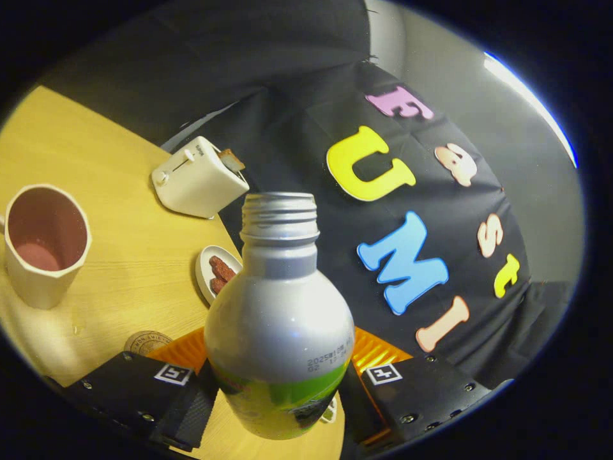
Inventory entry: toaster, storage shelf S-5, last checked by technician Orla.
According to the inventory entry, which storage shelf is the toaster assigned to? Shelf S-5
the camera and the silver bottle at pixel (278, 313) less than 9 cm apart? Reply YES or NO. YES.
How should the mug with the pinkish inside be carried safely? Upright, with a gentle grip
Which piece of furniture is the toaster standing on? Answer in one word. Table
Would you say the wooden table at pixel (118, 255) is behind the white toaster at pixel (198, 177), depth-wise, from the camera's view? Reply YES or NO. NO.
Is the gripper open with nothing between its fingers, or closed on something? The gripper is closed on a bottle.
